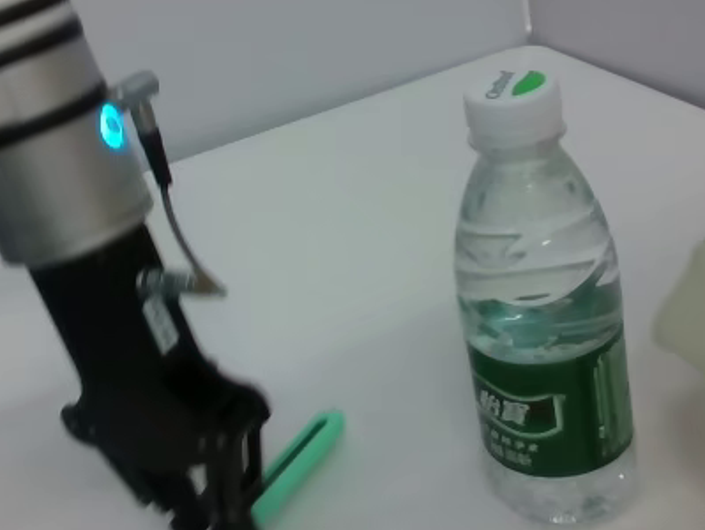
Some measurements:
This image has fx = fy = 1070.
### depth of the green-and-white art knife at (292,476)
18.2 in

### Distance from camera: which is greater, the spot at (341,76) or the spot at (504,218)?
the spot at (341,76)

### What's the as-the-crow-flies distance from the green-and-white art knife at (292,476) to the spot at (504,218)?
6.4 in

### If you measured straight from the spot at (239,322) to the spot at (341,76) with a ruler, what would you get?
13.0 in

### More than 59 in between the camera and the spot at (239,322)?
no

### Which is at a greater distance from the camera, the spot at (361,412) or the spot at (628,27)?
the spot at (628,27)

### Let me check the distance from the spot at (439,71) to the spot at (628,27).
6.7 in

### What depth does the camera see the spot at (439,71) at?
35.4 in

